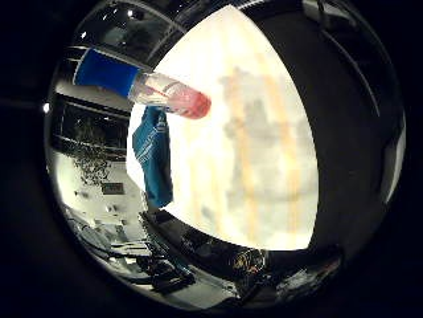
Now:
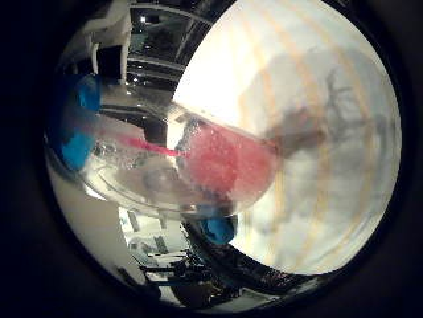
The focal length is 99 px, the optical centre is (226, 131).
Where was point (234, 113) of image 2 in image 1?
hidden
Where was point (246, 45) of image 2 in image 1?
[190, 60]
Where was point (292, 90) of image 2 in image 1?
[200, 86]
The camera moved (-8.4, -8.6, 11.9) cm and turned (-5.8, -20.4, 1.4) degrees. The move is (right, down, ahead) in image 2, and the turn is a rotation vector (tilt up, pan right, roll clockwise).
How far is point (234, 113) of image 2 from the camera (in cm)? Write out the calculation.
Match in image 1: hidden, so can't triangulate
Depth ~ 22.2 cm
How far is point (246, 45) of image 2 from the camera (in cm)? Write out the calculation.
Match in image 1: (190, 60)
Lens distortion: too large to triangulate
Depth ~ 20.5 cm
